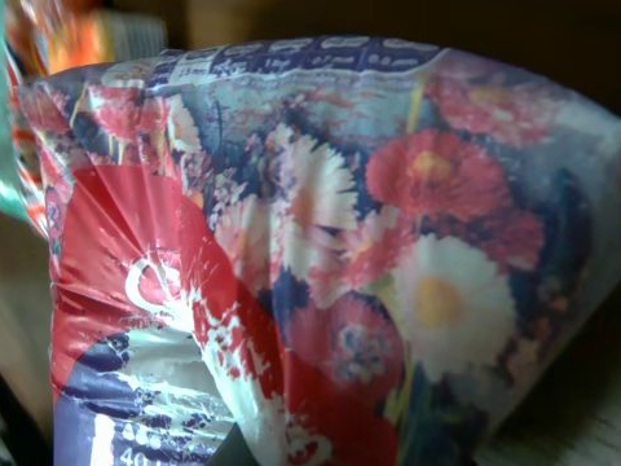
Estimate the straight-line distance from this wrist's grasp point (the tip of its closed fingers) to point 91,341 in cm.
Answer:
5.6

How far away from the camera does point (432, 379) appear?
0.191 feet

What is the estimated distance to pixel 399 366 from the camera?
0.059m

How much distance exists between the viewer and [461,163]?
0.062m

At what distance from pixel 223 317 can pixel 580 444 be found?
0.285ft

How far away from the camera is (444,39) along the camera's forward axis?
0.093 m

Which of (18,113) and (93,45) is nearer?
(93,45)

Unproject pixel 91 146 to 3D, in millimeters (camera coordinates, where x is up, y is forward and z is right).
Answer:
(19, 95, -49)

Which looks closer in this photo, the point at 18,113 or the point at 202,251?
the point at 202,251

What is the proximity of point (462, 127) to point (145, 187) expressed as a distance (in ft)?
0.204

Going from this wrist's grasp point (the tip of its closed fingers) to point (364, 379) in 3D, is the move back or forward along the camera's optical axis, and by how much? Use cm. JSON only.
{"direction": "back", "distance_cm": 3.5}

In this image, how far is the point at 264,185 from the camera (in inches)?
2.78

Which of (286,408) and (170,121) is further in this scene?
(170,121)

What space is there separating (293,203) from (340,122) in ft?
0.052

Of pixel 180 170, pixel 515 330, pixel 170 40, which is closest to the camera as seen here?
pixel 515 330

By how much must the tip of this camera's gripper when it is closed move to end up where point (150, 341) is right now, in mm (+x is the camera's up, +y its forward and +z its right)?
(10, 1, -39)

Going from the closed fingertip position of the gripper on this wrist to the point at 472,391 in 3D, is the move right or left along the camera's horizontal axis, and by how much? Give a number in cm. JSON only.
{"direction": "right", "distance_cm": 2.0}

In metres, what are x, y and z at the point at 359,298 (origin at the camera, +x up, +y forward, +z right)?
(-0.010, 0.062, 0.007)

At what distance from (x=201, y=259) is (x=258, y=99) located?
1.21 inches

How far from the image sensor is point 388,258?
2.45 inches

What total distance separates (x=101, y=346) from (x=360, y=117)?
80 mm

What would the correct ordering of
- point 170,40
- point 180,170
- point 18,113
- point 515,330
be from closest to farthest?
1. point 515,330
2. point 180,170
3. point 170,40
4. point 18,113

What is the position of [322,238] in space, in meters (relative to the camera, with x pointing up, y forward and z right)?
(-0.001, 0.065, 0.002)

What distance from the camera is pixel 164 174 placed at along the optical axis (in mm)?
83

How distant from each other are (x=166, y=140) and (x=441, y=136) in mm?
53

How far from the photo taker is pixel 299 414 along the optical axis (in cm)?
6.1

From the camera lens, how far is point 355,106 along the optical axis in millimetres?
69
